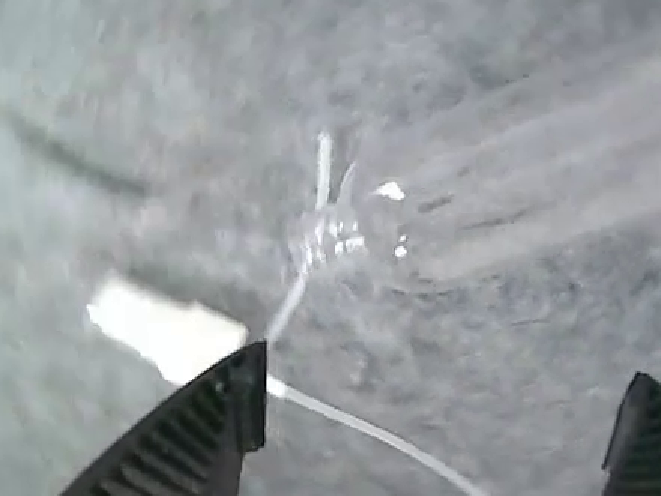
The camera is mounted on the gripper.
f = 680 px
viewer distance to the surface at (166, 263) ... 201 mm
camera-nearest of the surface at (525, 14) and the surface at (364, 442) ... the surface at (525, 14)
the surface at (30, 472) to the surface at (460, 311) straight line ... 149 mm
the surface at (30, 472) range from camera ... 224 mm
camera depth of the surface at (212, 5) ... 179 mm
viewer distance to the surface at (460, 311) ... 203 mm
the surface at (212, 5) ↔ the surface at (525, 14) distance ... 81 mm
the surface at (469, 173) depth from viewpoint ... 190 mm
